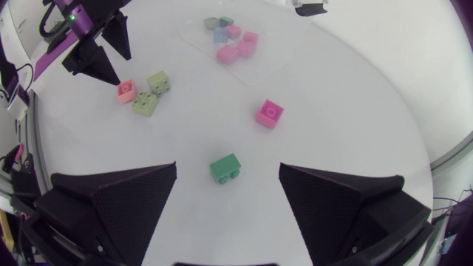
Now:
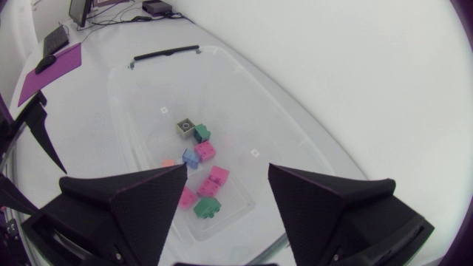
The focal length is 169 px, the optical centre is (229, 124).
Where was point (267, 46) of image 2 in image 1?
out of view
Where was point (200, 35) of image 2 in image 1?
out of view
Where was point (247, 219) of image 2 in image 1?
[283, 69]
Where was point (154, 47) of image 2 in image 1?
out of view
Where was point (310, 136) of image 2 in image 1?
[311, 30]
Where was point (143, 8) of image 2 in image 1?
out of view
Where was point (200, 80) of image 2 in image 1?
out of view
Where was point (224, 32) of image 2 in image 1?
out of view
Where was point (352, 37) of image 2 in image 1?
out of view
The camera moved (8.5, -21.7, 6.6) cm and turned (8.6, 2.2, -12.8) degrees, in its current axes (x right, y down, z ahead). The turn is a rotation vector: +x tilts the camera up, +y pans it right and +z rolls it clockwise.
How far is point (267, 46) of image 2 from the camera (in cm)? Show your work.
In image 1: out of view, so can't triangulate
Depth ≈ 52.4 cm
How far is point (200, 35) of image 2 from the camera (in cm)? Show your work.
In image 1: out of view, so can't triangulate
Depth ≈ 65.9 cm
